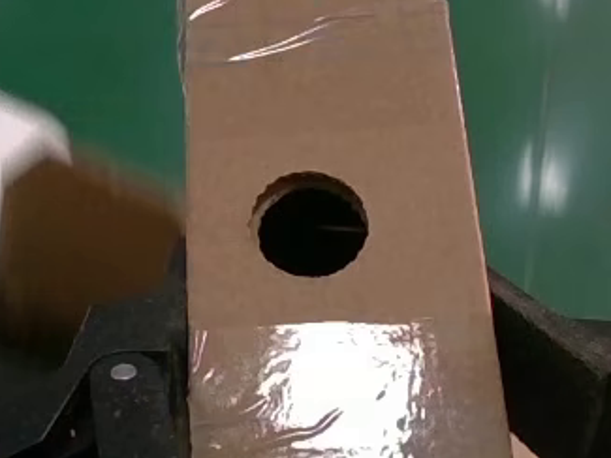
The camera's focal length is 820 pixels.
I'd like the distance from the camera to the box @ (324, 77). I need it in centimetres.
13.8
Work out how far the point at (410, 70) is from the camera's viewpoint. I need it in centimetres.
14.0
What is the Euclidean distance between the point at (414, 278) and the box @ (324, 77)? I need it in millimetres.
37
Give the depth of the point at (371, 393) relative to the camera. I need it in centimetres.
11.9
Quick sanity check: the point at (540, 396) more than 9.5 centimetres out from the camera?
Yes.
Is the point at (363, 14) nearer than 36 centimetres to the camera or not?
Yes.
